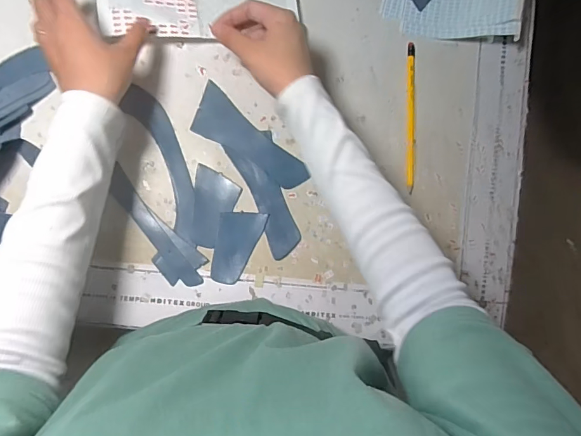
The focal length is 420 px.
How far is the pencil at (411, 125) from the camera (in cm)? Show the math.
Opposite edges: (411, 42), (410, 191)
Actual size parallel to the image plane: about 17.7 cm
Apparent size = sqrt((411 - 410)^2 + (191 - 42)^2) = 149 px
Depth = focal length * actual size / apparent size = 420 * 17.7 / 149 = 49.9 cm
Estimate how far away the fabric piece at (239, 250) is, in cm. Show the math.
Opposite edges: (245, 212), (231, 284)
Actual size parallel to the image plane: about 8.1 cm
Apparent size = sqrt((245 - 231)^2 + (284 - 212)^2) = 73 px
Depth = focal length * actual size / apparent size = 420 * 8.1 / 73 = 46.6 cm
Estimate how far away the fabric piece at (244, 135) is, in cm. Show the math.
Opposite edges: (205, 87), (308, 179)
Actual size parallel to the image plane: about 15.5 cm
Apparent size = sqrt((308 - 205)^2 + (179 - 87)^2) = 138 px
Depth = focal length * actual size / apparent size = 420 * 15.5 / 138 = 47.2 cm
